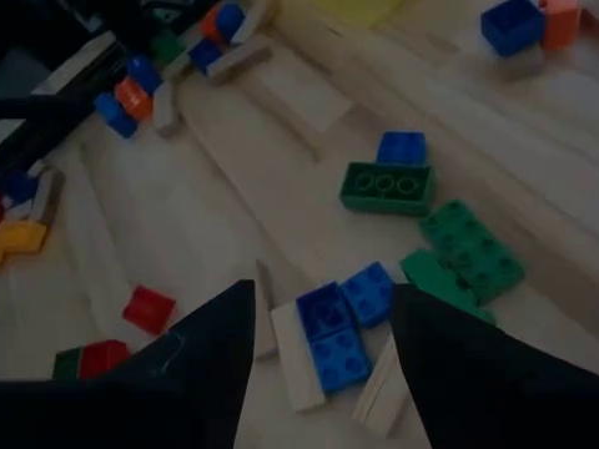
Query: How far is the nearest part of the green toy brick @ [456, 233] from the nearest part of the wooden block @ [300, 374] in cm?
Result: 10.2
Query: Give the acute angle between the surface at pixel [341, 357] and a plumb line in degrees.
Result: 87
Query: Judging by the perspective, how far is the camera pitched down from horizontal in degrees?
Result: 55
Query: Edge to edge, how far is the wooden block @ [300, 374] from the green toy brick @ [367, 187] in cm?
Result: 8.1
